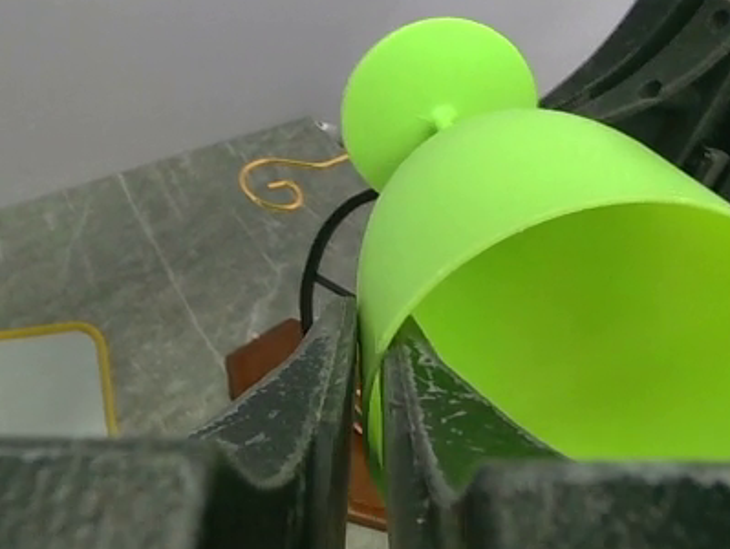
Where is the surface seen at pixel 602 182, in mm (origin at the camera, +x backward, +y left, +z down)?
(-119, -40, -16)

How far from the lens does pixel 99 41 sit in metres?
0.641

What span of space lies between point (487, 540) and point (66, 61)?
68.8cm

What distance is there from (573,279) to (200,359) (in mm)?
545

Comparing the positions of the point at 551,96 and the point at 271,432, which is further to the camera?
the point at 551,96

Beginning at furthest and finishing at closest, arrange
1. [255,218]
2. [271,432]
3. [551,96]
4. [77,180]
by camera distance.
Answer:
[255,218], [77,180], [551,96], [271,432]

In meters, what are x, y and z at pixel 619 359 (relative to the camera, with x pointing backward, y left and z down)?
(-0.182, -0.065, 0.021)

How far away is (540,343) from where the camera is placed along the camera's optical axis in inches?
7.58

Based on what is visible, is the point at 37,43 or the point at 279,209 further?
the point at 279,209

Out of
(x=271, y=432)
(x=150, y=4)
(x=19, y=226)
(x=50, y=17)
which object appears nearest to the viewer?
(x=271, y=432)

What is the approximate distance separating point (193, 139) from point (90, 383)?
0.434 m

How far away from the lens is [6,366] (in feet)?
1.540

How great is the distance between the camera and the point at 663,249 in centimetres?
16.8

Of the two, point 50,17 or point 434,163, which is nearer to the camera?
point 434,163

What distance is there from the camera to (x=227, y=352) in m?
0.702

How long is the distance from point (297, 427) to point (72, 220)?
71.2 centimetres

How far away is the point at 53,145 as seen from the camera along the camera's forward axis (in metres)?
0.697

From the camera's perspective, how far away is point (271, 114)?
3.103ft

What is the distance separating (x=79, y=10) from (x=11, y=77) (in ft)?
0.267

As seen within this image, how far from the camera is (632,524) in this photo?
3.2cm

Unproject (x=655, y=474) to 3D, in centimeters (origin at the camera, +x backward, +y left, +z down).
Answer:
(-3.4, -1.4, 0.9)

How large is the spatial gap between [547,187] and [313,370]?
0.051 m

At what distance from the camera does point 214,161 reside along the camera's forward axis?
0.882m
